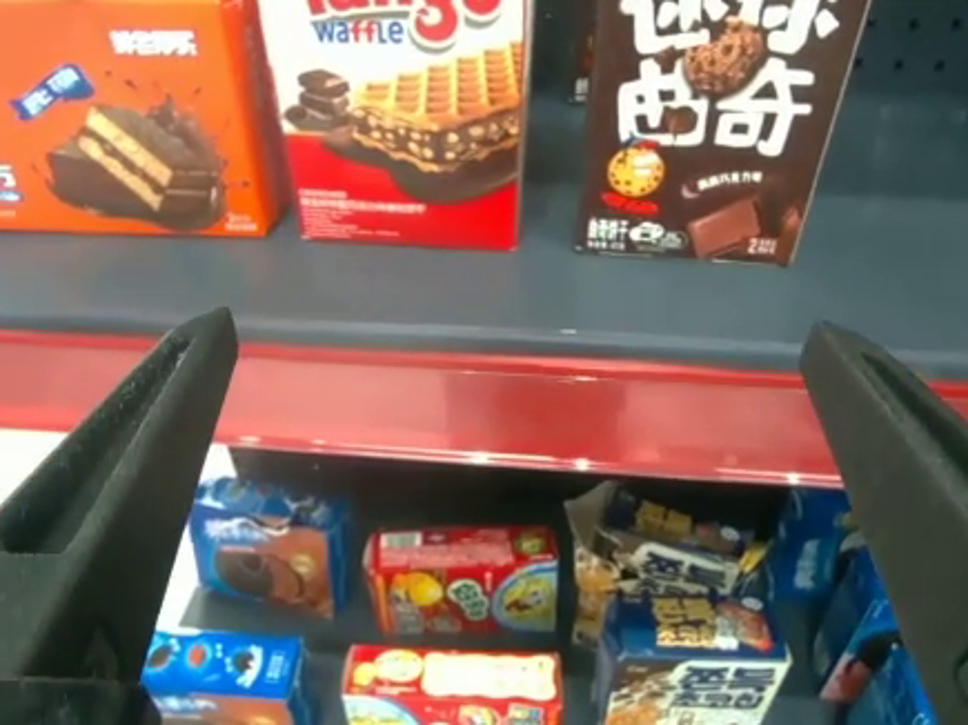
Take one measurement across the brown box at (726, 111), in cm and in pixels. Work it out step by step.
True size ≈ 9.0 cm
Edges: (589, 100), (833, 121)
Size in the image = √((833 − 589)² + (121 − 100)²) = 245 px
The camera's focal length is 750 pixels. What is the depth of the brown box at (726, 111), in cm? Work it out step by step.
Depth = focal length × true size / size in the image = 750 × 9.0 / 245 = 27.6 cm
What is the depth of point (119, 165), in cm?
31.5
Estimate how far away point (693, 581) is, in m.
0.52
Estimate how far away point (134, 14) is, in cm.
27.7
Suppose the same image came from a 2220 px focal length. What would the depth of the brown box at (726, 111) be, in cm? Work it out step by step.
Depth = focal length × true size / size in the image = 2220 × 9.0 / 245 = 81.6 cm
